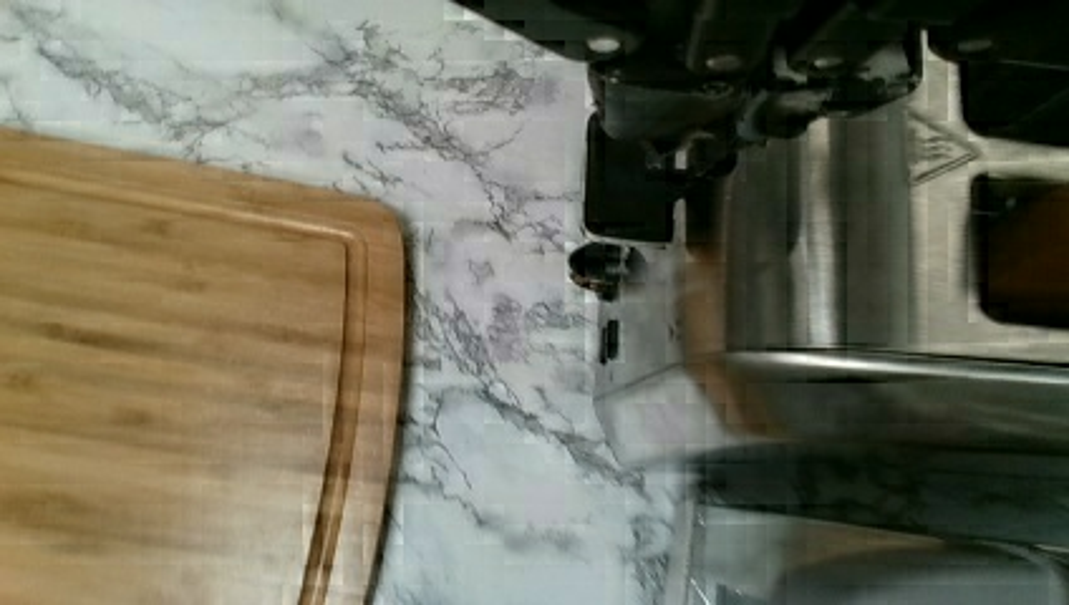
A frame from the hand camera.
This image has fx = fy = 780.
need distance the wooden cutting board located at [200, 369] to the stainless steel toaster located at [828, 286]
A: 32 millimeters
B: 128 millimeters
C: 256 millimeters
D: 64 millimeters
C
